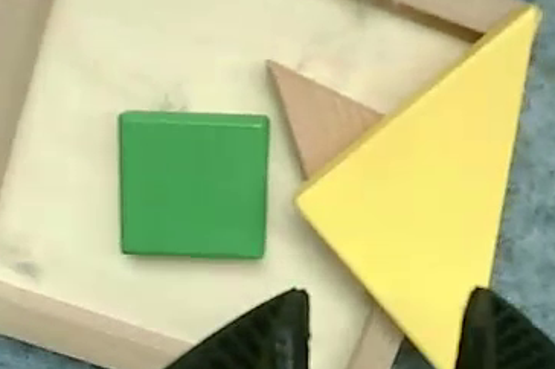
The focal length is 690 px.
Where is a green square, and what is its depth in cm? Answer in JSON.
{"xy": [192, 166], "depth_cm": 16.6}
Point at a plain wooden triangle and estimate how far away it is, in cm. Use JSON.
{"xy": [325, 119], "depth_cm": 16.4}
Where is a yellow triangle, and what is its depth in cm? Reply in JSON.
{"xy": [406, 205], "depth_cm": 16.3}
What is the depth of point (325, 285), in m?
0.182
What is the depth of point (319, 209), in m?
0.162
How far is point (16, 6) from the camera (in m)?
0.160
